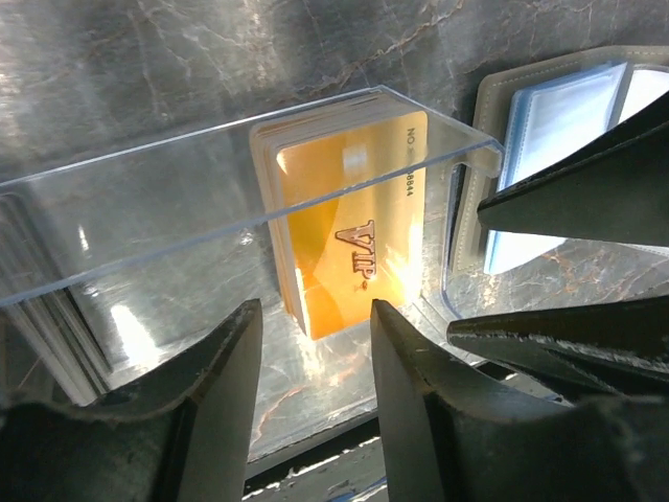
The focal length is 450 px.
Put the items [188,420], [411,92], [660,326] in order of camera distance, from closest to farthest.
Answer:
[188,420]
[660,326]
[411,92]

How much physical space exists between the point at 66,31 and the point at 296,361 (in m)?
0.175

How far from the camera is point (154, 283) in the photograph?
17.7cm

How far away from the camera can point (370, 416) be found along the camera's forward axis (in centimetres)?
30.3

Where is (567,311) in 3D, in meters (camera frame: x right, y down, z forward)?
(0.064, 0.017, 0.127)

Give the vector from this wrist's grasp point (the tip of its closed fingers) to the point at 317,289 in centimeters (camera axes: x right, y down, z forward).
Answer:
(-0.1, -0.4, 2.5)

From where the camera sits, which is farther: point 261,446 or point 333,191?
point 261,446

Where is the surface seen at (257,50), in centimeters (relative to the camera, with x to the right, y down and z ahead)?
(-2.5, -6.5, 14.6)

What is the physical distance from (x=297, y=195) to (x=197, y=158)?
40mm

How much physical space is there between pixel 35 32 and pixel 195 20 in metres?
0.043

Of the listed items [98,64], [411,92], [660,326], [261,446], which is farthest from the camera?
[261,446]

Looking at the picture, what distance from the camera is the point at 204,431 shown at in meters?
0.075

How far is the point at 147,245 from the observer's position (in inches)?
6.55

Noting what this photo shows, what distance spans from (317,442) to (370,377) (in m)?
0.061

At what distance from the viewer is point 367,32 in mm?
158

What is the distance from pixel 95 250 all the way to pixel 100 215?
0.014 meters

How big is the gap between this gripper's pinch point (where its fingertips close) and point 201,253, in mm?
58

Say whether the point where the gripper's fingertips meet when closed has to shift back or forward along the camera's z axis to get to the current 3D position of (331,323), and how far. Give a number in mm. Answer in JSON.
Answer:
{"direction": "forward", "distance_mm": 38}

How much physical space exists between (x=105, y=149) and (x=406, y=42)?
0.111 meters

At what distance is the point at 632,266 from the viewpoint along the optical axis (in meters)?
0.338

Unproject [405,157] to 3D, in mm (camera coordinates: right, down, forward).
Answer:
(24, -32, 156)

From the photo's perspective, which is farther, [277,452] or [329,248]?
[277,452]

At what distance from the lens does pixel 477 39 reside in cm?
17.8

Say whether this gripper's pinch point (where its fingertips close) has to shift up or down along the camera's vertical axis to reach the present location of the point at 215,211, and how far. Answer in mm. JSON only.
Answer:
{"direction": "up", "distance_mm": 34}

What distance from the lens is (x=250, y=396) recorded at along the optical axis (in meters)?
0.121

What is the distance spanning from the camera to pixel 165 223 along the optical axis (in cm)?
16.4

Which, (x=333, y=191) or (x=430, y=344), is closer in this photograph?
(x=430, y=344)
